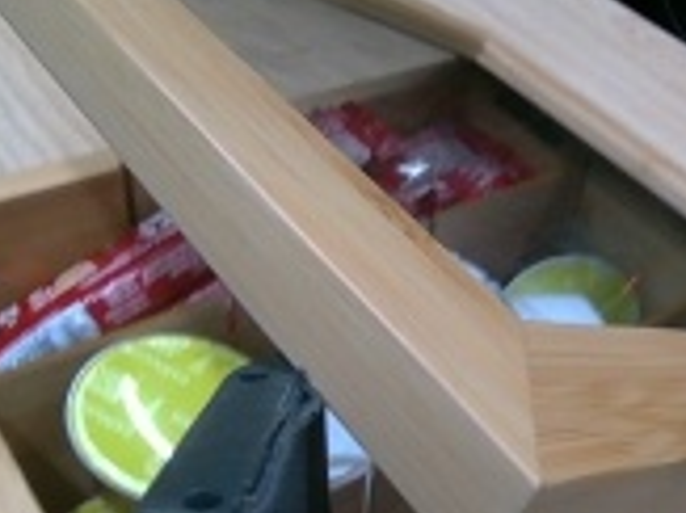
Prompt: Depth check: is point (507, 140) in front of point (599, 90) from the camera's point of view?
a) No
b) Yes
Response: b

Prompt: Compute the depth of point (549, 98) in camera coordinates.
a) 142.6 centimeters
b) 70.0 centimeters
c) 34.4 centimeters
Response: c

Prompt: At what distance from the camera does point (27, 254) appear?
a) 219.7 centimeters
b) 58.4 centimeters
c) 30.1 centimeters
d) 113.2 centimeters
Response: c

Prompt: Please tell me the depth of point (73, 418) as seen from the camera.
a) 22.4 centimeters
b) 11.8 centimeters
Response: a

Prompt: How far is point (557, 245) from me, looking through this camera?
a) 15.1 centimeters
b) 22.4 centimeters
c) 10.3 centimeters
d) 33.1 centimeters
Response: d

Prompt: How far back from the lens is point (35, 212)?
a) 29.4 centimeters
b) 13.7 centimeters
Response: a

